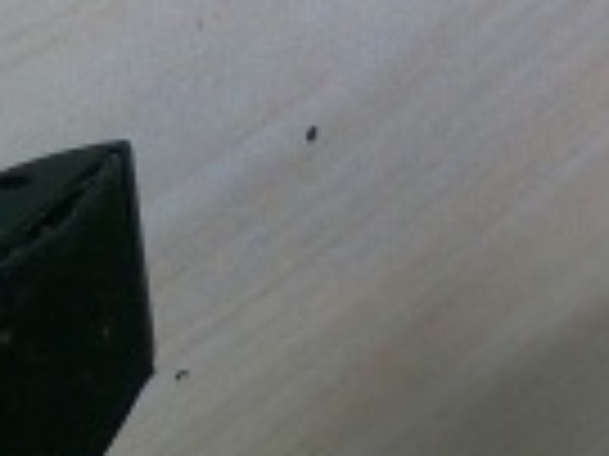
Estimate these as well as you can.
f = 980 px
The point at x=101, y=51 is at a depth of 15.0 centimeters.
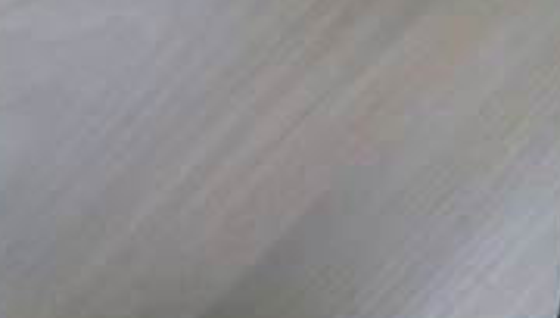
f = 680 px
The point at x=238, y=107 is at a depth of 16.1 centimeters.
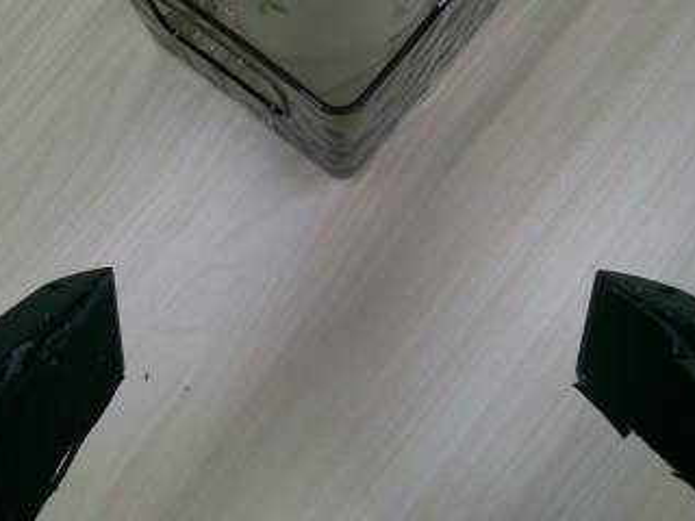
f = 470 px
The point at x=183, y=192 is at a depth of 25.1 centimeters.
